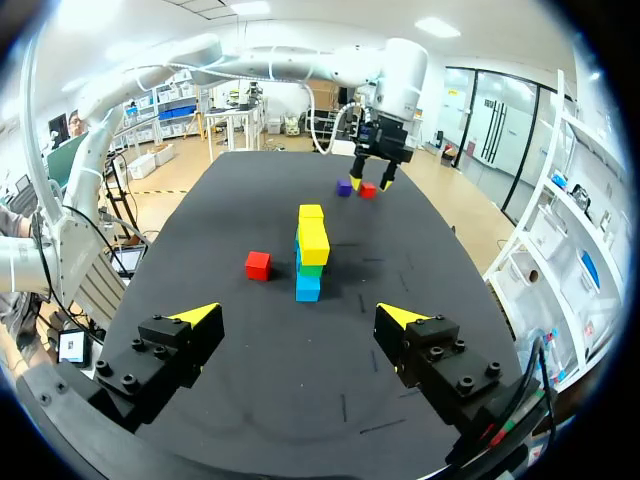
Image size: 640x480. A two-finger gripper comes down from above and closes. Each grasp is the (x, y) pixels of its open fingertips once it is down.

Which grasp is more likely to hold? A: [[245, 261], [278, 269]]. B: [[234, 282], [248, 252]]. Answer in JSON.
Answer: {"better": "A", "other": "slips"}

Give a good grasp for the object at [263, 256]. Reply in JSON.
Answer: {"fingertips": [[243, 267], [276, 273]]}

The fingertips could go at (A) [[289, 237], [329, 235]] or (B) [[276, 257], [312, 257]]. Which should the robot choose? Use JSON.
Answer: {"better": "A", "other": "finger_hits_object"}

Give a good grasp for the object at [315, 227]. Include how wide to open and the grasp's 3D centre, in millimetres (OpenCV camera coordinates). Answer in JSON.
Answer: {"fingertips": [[285, 236], [335, 250]], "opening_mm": 72, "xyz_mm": [5, 14, 291]}

